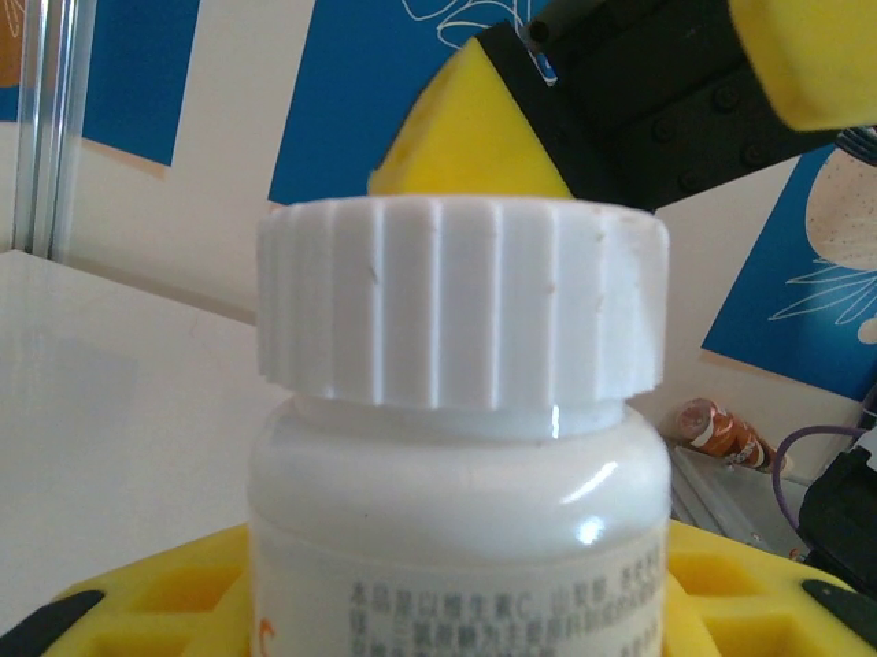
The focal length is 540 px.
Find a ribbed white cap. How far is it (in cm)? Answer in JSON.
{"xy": [415, 301], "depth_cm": 5.4}
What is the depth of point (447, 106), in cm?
12.2
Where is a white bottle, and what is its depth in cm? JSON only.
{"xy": [461, 482], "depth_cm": 5.3}
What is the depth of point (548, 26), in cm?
14.6
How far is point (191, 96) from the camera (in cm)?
57.6
